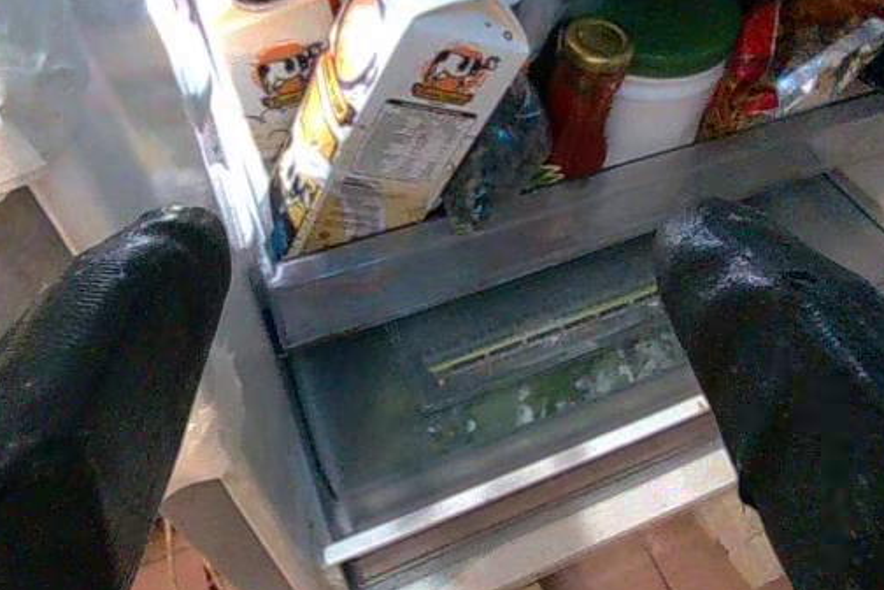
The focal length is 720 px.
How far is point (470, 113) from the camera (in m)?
0.352
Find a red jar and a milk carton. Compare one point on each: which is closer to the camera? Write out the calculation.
Red jar: at (591, 93), depth ≈ 39.2 cm
Milk carton: at (392, 104), depth ≈ 33.4 cm
Comparison: 33.4 < 39.2
Closer: milk carton
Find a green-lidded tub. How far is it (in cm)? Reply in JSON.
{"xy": [672, 48], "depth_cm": 40.4}
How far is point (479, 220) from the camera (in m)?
0.392
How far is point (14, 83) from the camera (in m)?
0.106
